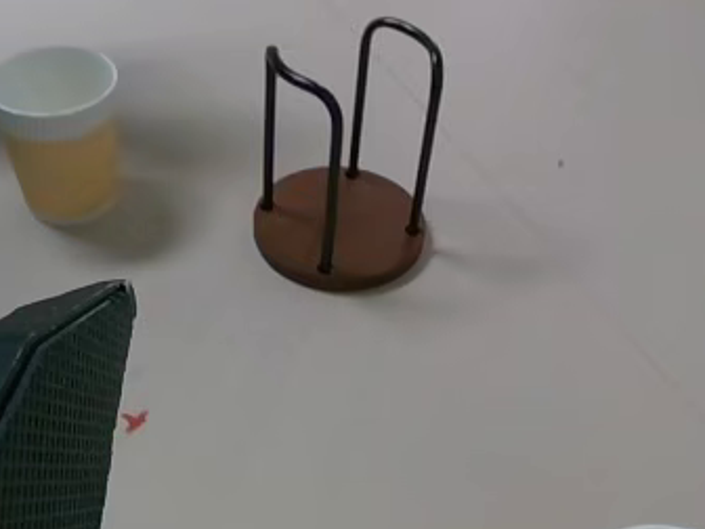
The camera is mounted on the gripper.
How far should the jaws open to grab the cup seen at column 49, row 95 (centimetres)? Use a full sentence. Edge to edge, the cup seen at column 49, row 95 spans 5.8 cm.
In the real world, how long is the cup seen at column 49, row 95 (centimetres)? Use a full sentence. The longest visible dimension of the cup seen at column 49, row 95 is 10.1 cm.
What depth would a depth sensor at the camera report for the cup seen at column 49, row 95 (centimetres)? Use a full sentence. In this image, the depth of the cup seen at column 49, row 95 is roughly 47.9 cm.
